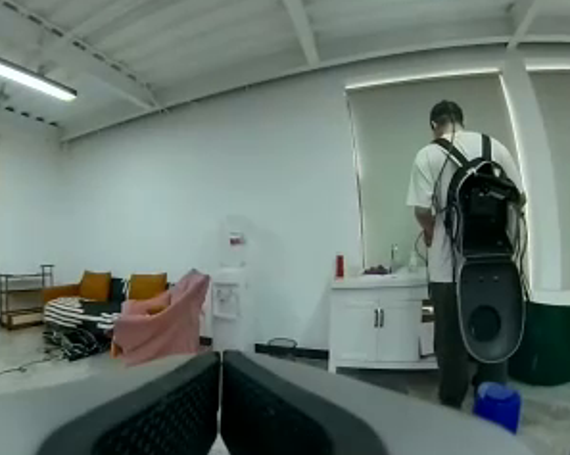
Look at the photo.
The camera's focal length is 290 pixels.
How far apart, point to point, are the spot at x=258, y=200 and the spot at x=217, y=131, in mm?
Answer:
Roughly 897 mm.
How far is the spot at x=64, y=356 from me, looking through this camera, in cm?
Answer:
Roughly 207.7 cm.
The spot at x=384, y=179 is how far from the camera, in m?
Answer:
Roughly 2.596 m.
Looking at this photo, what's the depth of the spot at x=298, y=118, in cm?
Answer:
Roughly 274.9 cm.
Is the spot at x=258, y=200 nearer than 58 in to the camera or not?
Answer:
No.
